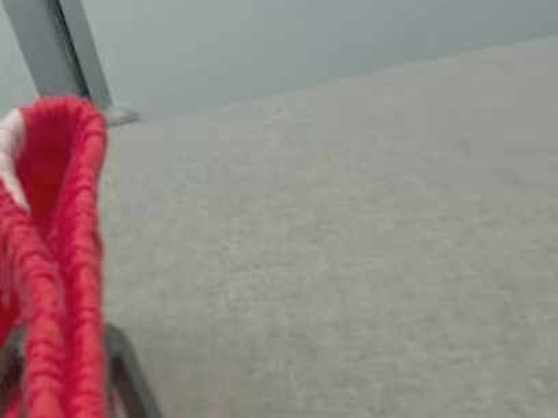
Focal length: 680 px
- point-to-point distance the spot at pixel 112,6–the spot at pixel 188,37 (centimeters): 7
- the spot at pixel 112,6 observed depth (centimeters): 58
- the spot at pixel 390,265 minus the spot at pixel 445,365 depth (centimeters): 3
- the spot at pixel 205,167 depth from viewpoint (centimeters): 28
